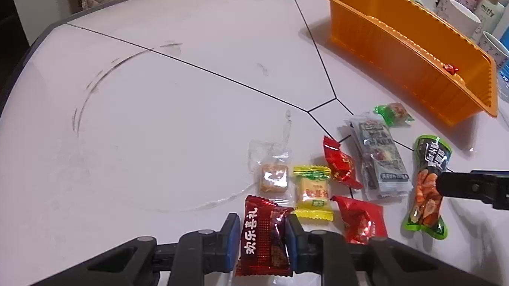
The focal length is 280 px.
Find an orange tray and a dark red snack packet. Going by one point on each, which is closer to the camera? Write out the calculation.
Orange tray: at (414, 53), depth ≈ 27.0 cm
Dark red snack packet: at (342, 166), depth ≈ 21.9 cm
Compare the depths: 21.9 < 27.0
Answer: dark red snack packet
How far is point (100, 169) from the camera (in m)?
0.208
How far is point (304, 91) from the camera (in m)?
0.295
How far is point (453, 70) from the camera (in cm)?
36.4
